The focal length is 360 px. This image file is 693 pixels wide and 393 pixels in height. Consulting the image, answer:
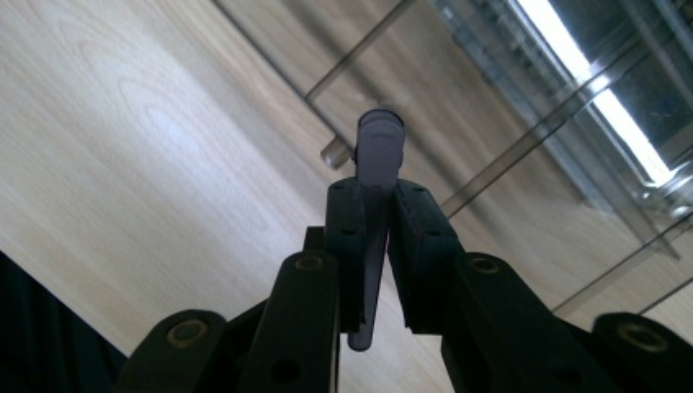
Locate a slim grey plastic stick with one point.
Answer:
(376, 156)

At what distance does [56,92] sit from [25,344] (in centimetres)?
20.8

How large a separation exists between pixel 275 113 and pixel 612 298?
0.817ft

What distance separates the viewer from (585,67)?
8.22 inches

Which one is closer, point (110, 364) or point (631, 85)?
point (631, 85)

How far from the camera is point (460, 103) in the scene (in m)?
0.213

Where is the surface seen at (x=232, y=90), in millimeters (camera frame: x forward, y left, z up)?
(212, 68, 63)

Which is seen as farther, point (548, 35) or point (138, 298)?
point (138, 298)

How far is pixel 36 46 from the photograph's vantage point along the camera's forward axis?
209mm

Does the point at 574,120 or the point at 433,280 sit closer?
the point at 433,280

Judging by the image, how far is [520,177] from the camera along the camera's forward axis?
0.220 m

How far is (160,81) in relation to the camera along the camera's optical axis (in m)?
0.212

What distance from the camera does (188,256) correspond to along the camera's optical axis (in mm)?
229

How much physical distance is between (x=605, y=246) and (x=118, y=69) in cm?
32.2

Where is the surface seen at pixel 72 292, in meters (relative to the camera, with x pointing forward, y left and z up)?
(0.234, 0.181, -0.064)

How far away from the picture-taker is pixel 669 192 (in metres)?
0.221

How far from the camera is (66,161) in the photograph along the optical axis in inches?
8.66

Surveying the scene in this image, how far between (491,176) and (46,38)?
27.9cm
